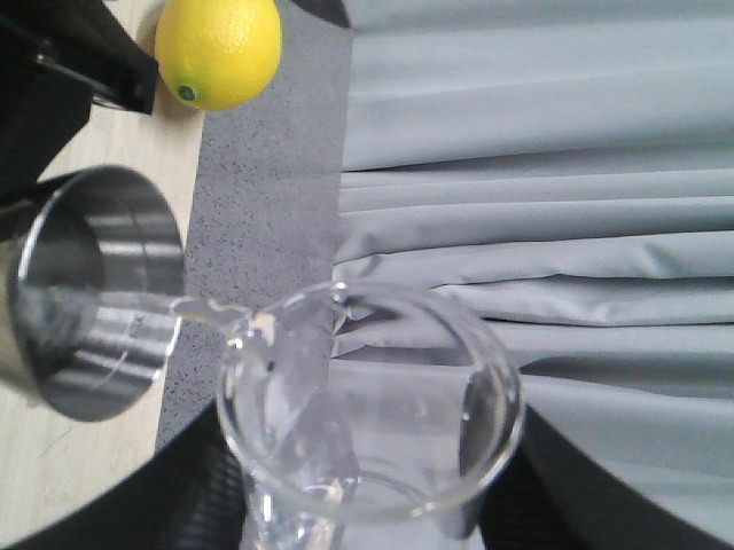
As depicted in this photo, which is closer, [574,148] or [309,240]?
[309,240]

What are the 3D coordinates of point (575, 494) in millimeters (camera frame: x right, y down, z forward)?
(26, 30, 73)

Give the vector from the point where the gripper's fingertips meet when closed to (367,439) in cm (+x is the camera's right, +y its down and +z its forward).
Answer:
(-0.1, 0.8, 0.9)

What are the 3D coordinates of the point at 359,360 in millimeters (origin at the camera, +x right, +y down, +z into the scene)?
(-2, 20, 114)

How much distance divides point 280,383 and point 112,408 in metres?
0.033

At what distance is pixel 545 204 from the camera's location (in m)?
0.611

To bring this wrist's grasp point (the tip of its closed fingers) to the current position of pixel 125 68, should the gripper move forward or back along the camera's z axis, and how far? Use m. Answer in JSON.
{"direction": "forward", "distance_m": 0.051}

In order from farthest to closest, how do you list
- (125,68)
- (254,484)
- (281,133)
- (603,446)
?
1. (603,446)
2. (281,133)
3. (125,68)
4. (254,484)

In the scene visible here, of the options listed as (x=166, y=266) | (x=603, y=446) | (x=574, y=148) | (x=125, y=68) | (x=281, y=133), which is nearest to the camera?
(x=166, y=266)

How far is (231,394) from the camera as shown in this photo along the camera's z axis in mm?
97

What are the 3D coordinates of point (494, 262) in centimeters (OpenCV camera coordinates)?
(13.3, 0.0, 60.4)

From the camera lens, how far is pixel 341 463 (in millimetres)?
126

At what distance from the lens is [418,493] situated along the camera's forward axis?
4.77 inches

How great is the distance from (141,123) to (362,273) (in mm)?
398

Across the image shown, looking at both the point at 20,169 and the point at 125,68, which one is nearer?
the point at 20,169

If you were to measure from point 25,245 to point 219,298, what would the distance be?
0.338 meters

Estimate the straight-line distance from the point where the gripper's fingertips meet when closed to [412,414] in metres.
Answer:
0.009

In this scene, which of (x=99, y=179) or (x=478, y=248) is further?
(x=478, y=248)

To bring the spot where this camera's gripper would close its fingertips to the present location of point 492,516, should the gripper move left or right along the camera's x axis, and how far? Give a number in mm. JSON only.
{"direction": "right", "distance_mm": 20}

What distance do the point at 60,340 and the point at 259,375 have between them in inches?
1.49

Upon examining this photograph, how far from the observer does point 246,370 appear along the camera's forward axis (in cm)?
9.6

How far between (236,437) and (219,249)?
34.3cm

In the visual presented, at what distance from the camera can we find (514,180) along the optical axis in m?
0.635

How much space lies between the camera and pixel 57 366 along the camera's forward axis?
0.101 meters

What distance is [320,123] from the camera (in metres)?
0.625

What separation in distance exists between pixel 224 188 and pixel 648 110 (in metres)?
0.474

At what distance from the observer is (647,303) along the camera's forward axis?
56.8 cm
